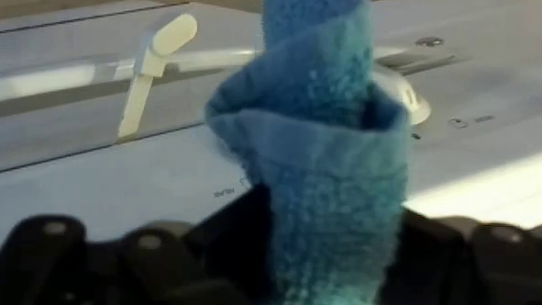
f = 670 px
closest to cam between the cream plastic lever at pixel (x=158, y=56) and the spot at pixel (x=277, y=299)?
spot at pixel (x=277, y=299)
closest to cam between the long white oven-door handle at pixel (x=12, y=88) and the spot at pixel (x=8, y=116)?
long white oven-door handle at pixel (x=12, y=88)
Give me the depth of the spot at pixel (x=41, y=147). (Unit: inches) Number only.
15.4
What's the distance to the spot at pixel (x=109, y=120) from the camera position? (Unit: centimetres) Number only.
42.7
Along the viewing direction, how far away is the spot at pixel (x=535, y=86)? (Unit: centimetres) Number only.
46.0
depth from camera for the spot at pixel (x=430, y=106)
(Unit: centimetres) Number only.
43.0
